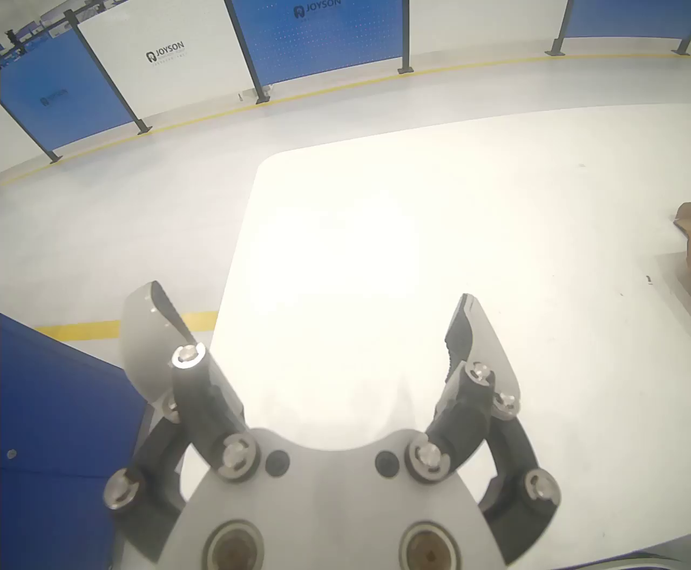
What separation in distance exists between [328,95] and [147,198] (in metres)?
1.959

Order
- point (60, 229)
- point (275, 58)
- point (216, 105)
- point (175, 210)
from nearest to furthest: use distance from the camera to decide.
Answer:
point (175, 210)
point (60, 229)
point (275, 58)
point (216, 105)

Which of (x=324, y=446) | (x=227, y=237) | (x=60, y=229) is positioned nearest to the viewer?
(x=324, y=446)

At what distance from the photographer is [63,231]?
2.055m

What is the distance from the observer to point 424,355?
0.245 meters

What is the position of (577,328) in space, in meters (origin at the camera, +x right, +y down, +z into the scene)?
(0.230, 0.042, 0.233)

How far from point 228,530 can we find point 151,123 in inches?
164.24

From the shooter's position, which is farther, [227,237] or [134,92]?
[134,92]

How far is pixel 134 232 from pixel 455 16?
10.789 ft

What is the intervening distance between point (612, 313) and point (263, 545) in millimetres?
343

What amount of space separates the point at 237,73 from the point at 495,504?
3507 mm

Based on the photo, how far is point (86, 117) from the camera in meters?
2.754

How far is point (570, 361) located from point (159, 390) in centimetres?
30.0

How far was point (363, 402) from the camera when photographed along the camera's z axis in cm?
22.8

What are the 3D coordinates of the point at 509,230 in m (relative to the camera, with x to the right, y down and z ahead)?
(0.218, -0.068, 0.317)

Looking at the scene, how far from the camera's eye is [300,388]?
245 millimetres

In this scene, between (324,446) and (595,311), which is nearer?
(324,446)

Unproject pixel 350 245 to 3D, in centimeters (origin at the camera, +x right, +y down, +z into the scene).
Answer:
(2.0, -5.3, 34.8)

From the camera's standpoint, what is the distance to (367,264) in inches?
12.77

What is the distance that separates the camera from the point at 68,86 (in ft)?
8.014

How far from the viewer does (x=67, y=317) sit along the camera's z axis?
4.798 feet

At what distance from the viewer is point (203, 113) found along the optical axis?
113.73 inches

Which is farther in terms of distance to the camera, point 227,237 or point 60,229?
point 60,229
